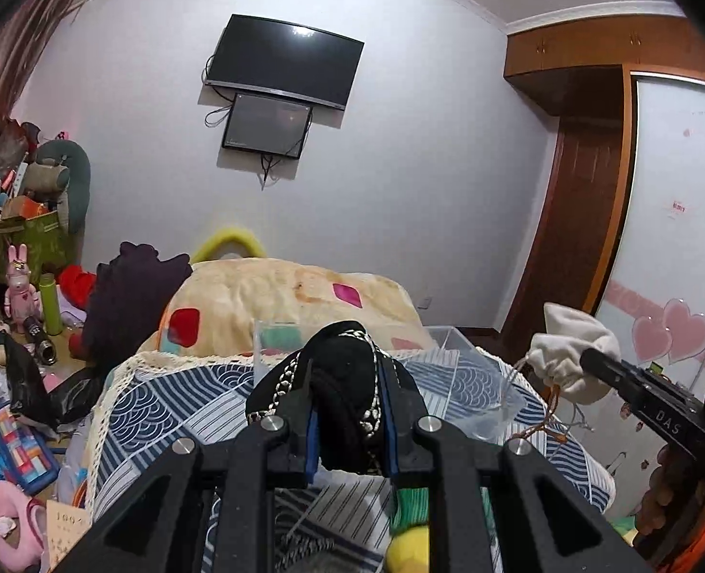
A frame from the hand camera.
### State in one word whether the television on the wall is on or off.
Off

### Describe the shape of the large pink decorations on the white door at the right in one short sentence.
They are heart-shaped.

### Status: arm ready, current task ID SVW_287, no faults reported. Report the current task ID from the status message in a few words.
Task ID SVW_287

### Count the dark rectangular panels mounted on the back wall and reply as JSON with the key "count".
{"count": 2}

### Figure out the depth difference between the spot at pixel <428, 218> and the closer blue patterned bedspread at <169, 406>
152.3 centimeters

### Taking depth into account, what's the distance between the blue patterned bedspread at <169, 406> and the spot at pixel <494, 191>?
215.3 centimeters

